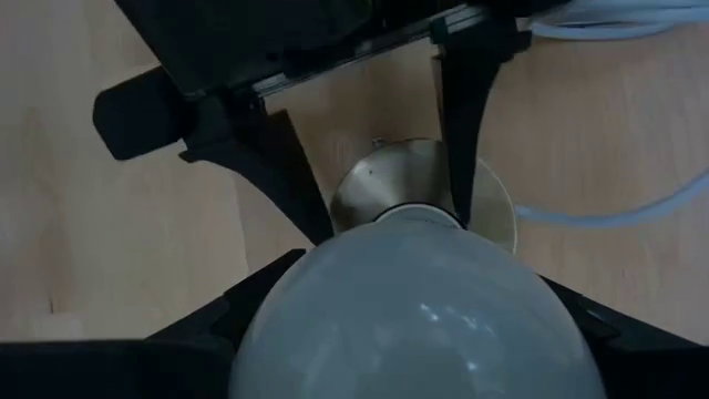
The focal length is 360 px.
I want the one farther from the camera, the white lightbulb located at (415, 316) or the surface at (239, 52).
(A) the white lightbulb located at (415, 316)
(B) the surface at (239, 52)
B

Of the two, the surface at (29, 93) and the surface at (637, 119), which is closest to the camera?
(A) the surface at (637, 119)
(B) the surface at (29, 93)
A

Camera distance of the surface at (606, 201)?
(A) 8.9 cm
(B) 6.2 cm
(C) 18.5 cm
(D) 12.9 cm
C

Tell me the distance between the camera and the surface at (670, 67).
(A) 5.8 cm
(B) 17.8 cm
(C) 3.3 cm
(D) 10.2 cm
B

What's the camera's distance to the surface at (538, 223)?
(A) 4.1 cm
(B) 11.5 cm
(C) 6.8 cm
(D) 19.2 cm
D

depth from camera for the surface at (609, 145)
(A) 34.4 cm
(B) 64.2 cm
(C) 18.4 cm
C

